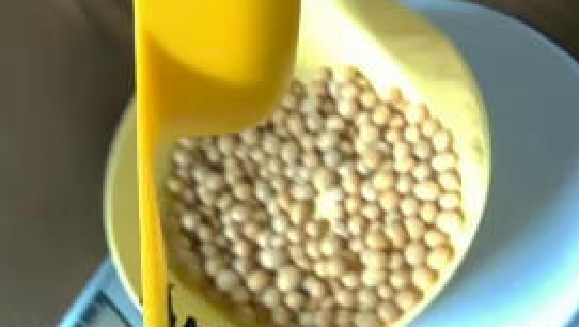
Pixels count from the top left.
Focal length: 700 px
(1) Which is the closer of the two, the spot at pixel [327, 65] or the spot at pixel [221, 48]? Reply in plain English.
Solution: the spot at pixel [221, 48]
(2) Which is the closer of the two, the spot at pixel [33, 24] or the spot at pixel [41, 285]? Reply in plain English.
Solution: the spot at pixel [41, 285]
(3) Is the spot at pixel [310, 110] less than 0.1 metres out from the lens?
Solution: no
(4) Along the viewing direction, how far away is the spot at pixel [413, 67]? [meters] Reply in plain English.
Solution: I'd say 0.220 metres.
